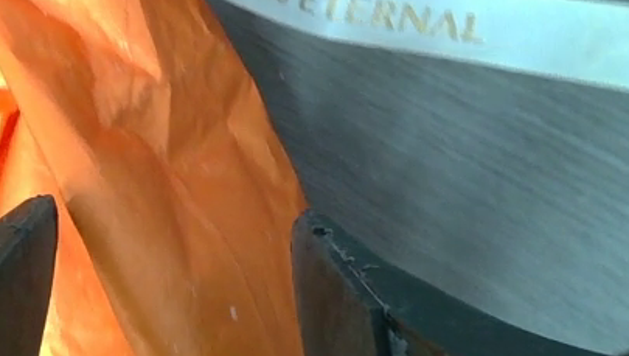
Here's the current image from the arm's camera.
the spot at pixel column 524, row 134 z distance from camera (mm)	232
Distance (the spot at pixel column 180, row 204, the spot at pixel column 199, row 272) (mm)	19
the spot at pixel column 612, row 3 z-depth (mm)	222
